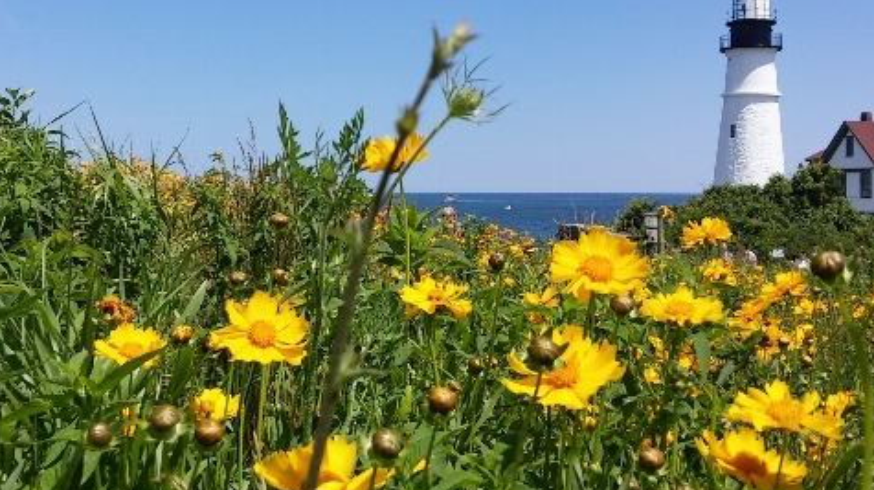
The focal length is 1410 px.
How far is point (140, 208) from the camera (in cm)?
68.2
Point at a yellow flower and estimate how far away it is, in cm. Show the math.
Pixel: (329, 472)
Edges: (256, 467), (390, 478)
Apparent span = sqrt((390 - 256)^2 + (478 - 467)^2) = 134 px
Actual span: about 5.9 cm
Distance from the camera = focal length * actual span / apparent span = 1410 * 5.9 / 134 = 62.1 cm
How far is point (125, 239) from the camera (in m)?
0.681
